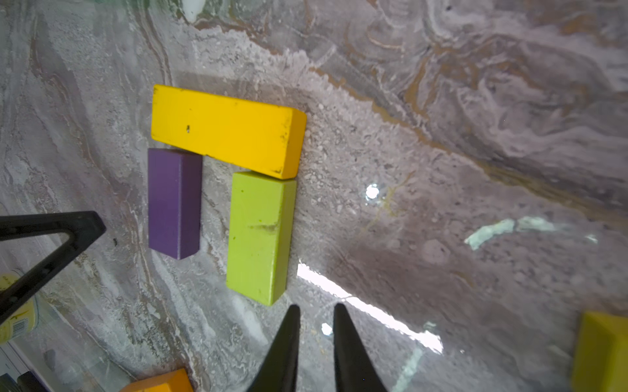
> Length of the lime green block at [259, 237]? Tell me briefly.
Approximately 6.1 cm.
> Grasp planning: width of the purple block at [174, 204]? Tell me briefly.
Maybe 3.3 cm.
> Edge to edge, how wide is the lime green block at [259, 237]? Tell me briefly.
3.3 cm
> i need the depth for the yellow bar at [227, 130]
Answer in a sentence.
That's 10.9 cm.
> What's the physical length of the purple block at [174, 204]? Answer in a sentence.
I'd guess 6.2 cm.
